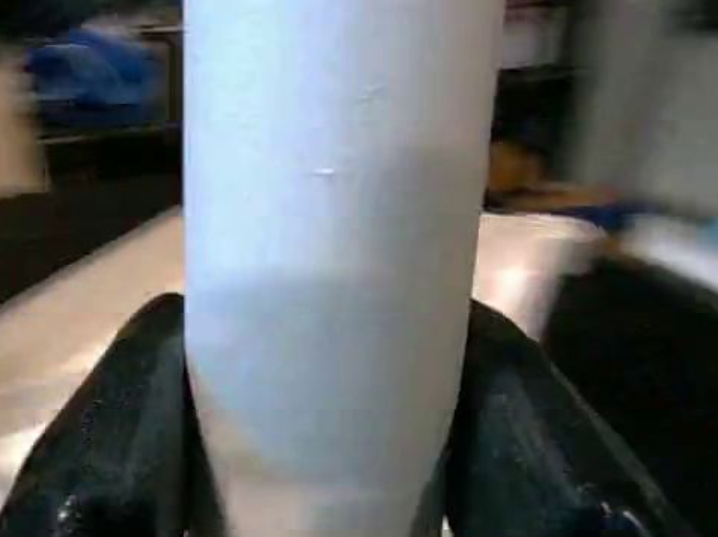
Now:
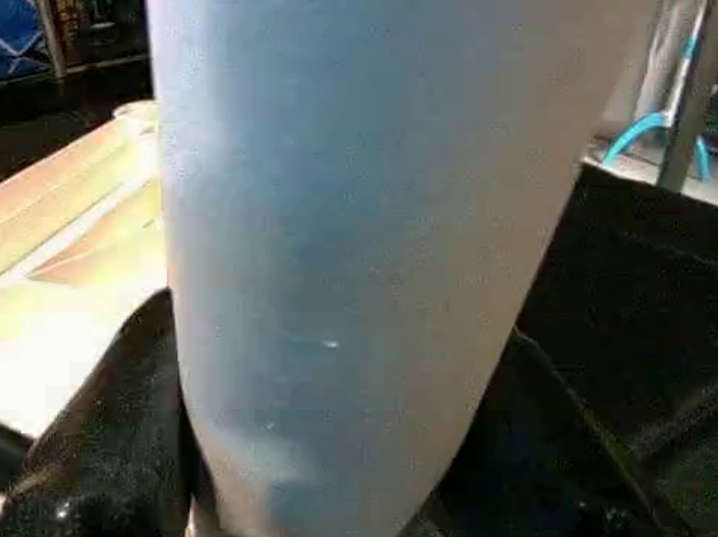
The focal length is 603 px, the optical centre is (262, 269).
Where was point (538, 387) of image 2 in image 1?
on the gripper
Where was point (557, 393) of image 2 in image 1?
on the gripper
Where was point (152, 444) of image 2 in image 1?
on the gripper
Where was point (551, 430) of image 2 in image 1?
on the gripper
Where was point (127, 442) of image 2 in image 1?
on the gripper
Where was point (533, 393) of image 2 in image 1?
on the gripper
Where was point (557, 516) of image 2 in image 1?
on the gripper
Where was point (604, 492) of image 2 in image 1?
on the gripper
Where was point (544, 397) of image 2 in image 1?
on the gripper
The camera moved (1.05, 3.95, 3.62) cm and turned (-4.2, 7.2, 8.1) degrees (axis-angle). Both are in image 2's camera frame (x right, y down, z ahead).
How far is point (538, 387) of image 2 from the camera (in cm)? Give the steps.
In image 1: it moves with the camera, so can't triangulate
Depth by eye ≈ 7.1 cm
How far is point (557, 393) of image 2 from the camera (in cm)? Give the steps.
In image 1: it moves with the camera, so can't triangulate
Depth by eye ≈ 7.0 cm
